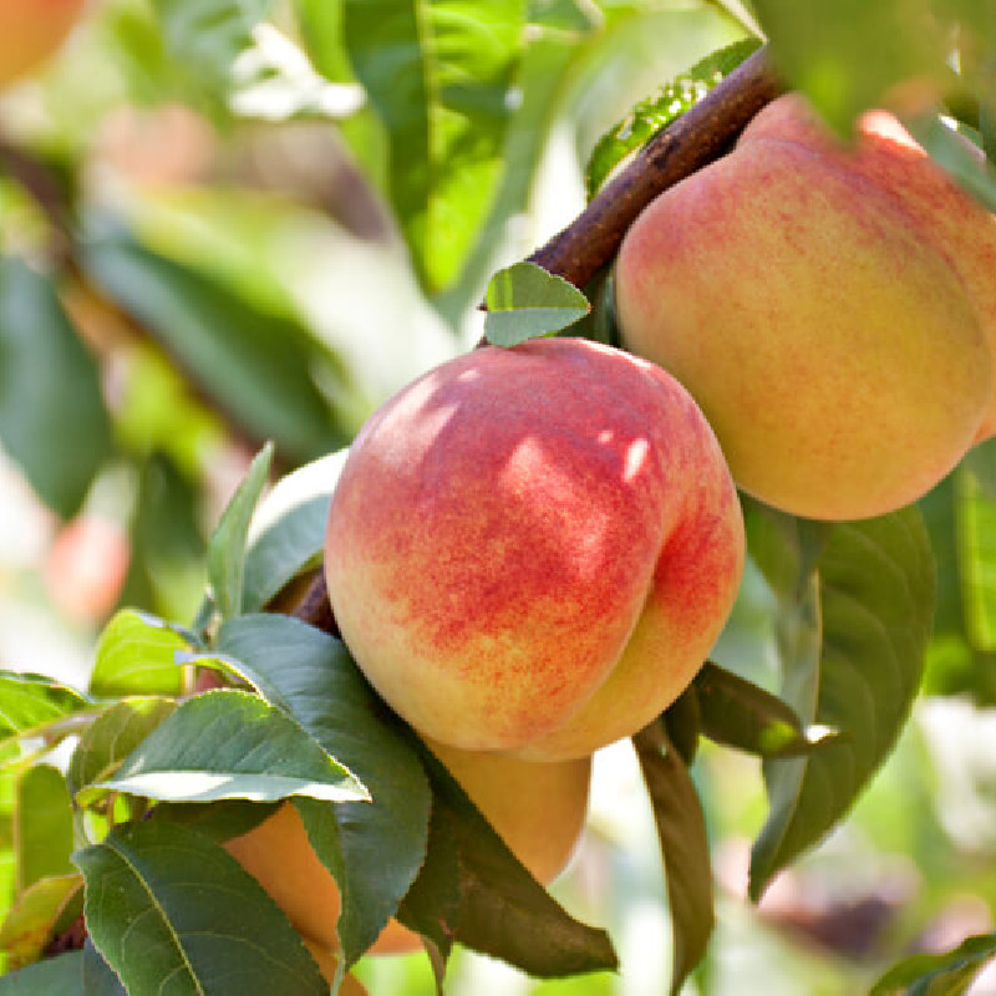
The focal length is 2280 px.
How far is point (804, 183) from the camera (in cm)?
37.9
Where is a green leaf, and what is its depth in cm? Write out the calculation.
Pixel: (844, 669)
Edge pixels: (755, 897), (878, 519)
Span in pixels = sqrt((878 - 755)^2 + (897 - 519)^2) = 398 px
Actual span ≈ 7.9 cm
Depth = focal length * actual span / span in pixels = 2280 * 7.9 / 398 = 45.3 cm
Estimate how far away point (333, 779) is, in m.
0.348
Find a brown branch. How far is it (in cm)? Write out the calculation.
Pixel: (659, 171)
Edge pixels: (549, 270), (768, 66)
Span in pixels = sqrt((768 - 549)^2 + (270 - 66)^2) = 299 px
Actual span ≈ 5.2 cm
Depth = focal length * actual span / span in pixels = 2280 * 5.2 / 299 = 39.7 cm
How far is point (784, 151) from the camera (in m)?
0.382
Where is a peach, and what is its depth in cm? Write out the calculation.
Pixel: (534, 548)
Edge pixels: (404, 716), (669, 376)
Span in pixels = sqrt((669 - 404)^2 + (716 - 376)^2) = 431 px
Actual span ≈ 6.9 cm
Depth = focal length * actual span / span in pixels = 2280 * 6.9 / 431 = 36.5 cm
